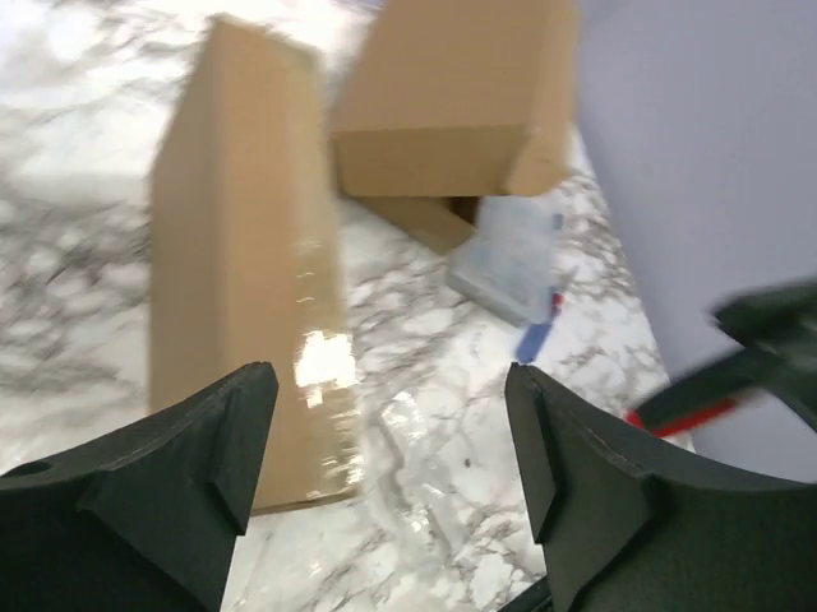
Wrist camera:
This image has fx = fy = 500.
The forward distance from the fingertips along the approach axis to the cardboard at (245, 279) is 8.1 cm.
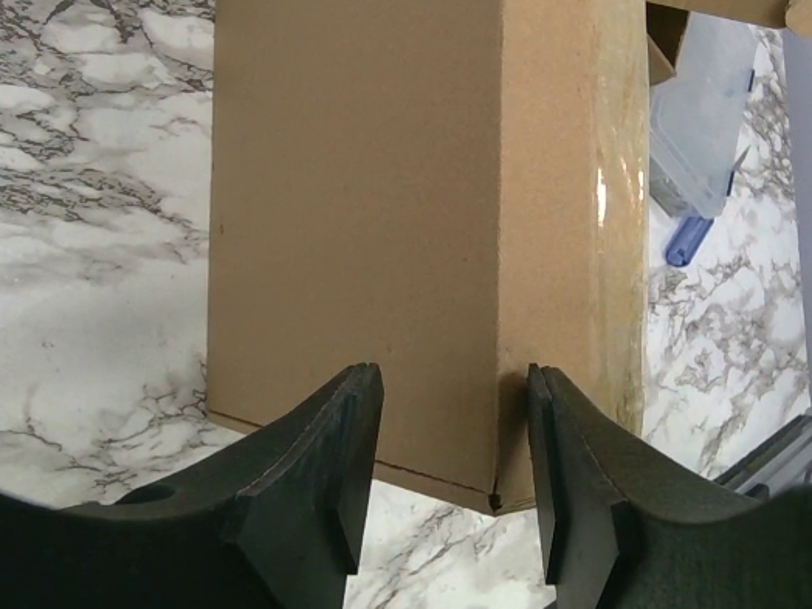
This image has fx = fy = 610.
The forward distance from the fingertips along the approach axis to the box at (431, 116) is 6.3 cm.
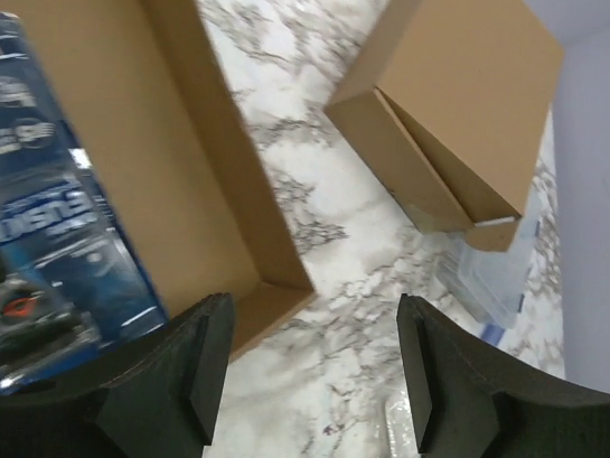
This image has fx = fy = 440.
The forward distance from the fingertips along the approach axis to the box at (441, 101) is 26.1 cm.
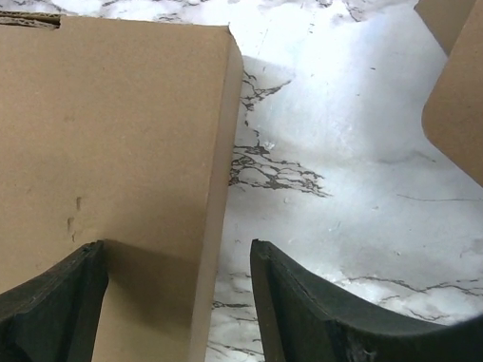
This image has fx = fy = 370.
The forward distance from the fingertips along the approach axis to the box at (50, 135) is 2.9 cm.
